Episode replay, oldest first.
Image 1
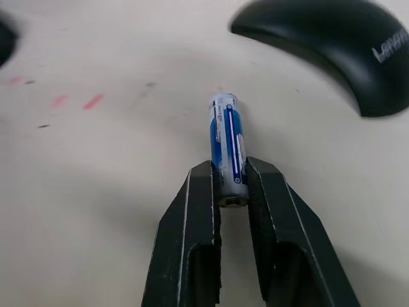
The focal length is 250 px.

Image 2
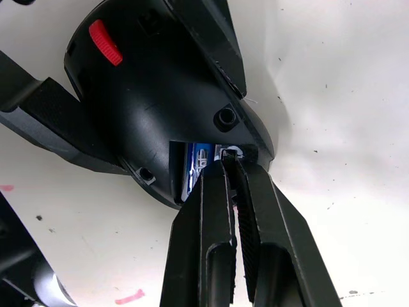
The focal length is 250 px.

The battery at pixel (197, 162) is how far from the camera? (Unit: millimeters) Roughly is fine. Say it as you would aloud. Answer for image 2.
One hundred nine millimetres

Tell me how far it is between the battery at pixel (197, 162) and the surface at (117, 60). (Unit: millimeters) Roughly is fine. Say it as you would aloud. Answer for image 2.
Fifty-two millimetres

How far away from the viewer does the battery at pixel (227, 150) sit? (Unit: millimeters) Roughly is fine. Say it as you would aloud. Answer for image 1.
Ninety-seven millimetres

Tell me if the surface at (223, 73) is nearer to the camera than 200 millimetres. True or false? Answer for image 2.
True

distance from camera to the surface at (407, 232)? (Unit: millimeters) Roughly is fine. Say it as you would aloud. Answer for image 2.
One hundred twenty-one millimetres

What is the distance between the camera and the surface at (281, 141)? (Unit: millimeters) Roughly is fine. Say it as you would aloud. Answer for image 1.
One hundred fourteen millimetres

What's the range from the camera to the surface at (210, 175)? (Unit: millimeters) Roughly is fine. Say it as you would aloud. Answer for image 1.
Eighty-three millimetres

